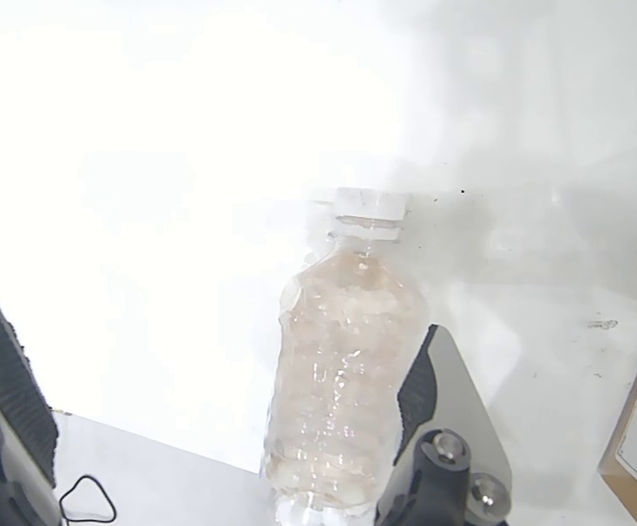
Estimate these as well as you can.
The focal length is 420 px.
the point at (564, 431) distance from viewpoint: 24 cm
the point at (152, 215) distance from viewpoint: 23 cm
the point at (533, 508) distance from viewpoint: 25 cm
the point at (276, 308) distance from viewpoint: 24 cm
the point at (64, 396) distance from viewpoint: 26 cm
